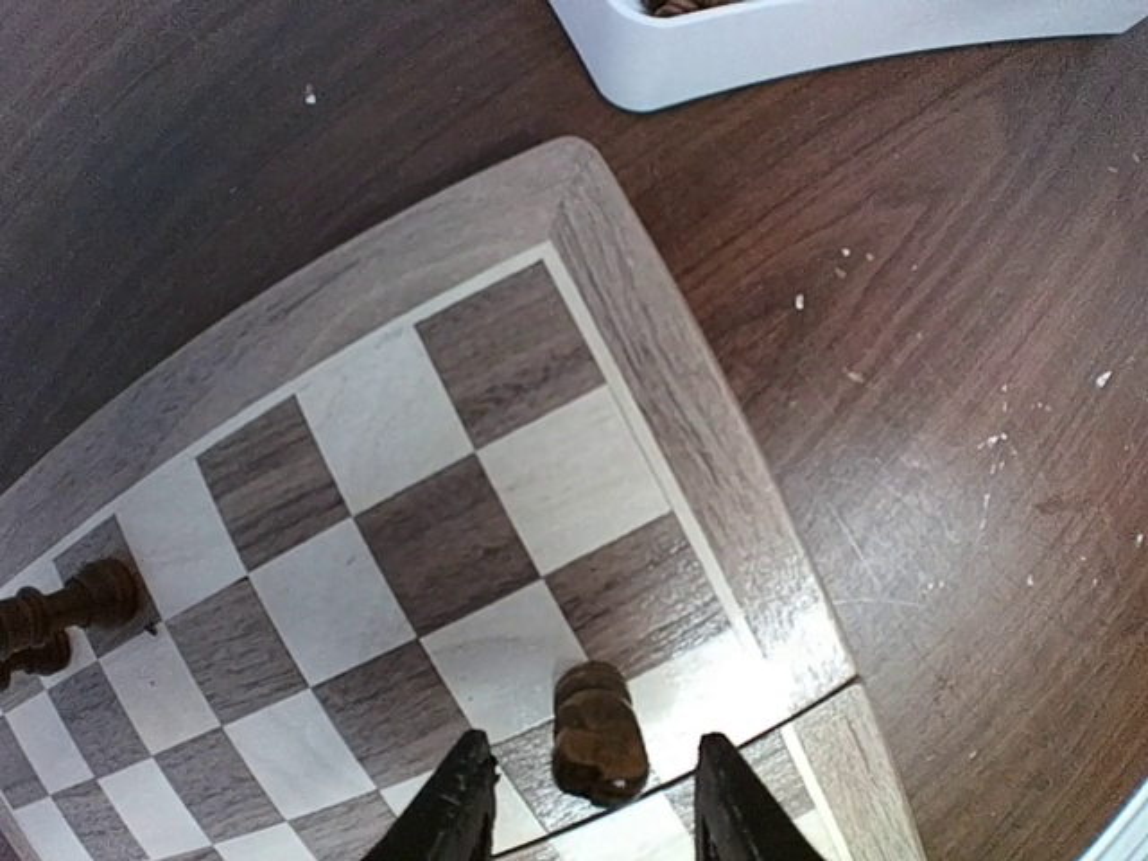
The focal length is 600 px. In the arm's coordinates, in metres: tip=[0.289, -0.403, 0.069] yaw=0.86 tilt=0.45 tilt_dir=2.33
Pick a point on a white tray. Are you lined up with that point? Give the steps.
White tray: at (652, 63)
Where the gripper would land: (597, 761)
Offset right in the image ≈ 0.014 m
Offset up in the image ≈ 0.144 m
Image right, in the arm's axes = (cos(yaw), sin(yaw)) = (cos(0.86), sin(0.86)) = (0.652, 0.758)
Image up, in the arm's axes = (-sin(yaw), cos(yaw)) = (-0.758, 0.652)
Move = offset right * image right + offset up * image up = 0.014 * (0.652, 0.758) + 0.144 * (-0.758, 0.652) = (-0.100, 0.104) m
Goal = tip + move = (0.289, -0.403) + (-0.100, 0.104) = (0.189, -0.299) m
Distance to move = sqrt((-0.100)^2 + 0.104^2) = 0.144 m
Lined up (within 0.02 m)? 0.144 >= 0.02, so no
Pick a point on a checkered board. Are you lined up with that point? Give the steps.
Checkered board: at (440, 521)
Where the gripper would land: (597, 761)
Offset right in the image ≈ -0.031 m
Offset up in the image ≈ 0.038 m
Image right, in the arm's axes = (cos(yaw), sin(yaw)) = (cos(0.86), sin(0.86)) = (0.652, 0.758)
Image up, in the arm's axes = (-sin(yaw), cos(yaw)) = (-0.758, 0.652)
Move = offset right * image right + offset up * image up = -0.031 * (0.652, 0.758) + 0.038 * (-0.758, 0.652) = (-0.049, 0.001) m
Goal = tip + move = (0.289, -0.403) + (-0.049, 0.001) = (0.240, -0.402) m
Distance to move = sqrt((-0.049)^2 + 0.001^2) = 0.049 m
Lined up (within 0.02 m)? 0.049 >= 0.02, so no
